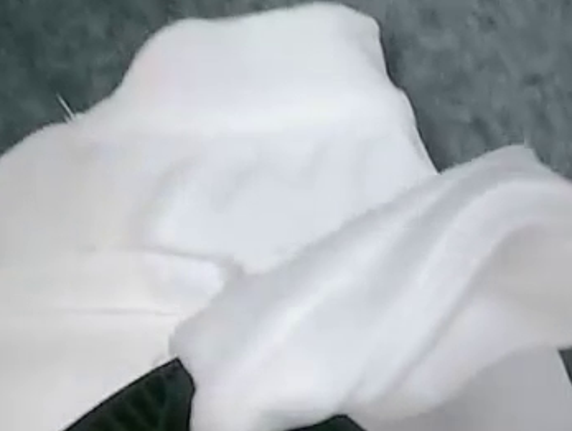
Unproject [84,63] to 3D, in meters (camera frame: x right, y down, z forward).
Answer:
(-0.047, -0.035, 0.176)

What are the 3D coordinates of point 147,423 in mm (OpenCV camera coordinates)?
(-20, 31, 108)

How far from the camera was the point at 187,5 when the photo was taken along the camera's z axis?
0.585 ft

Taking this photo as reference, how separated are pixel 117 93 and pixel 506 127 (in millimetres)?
96

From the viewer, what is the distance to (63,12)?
0.573ft

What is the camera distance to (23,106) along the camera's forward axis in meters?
0.17

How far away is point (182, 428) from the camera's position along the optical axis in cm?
11.5

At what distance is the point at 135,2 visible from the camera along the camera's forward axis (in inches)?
6.96

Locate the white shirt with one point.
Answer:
(277, 189)

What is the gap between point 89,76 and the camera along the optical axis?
0.18 m

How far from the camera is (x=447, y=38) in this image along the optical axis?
18.6cm

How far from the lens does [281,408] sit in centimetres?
12.1

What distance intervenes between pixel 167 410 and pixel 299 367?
0.02 meters
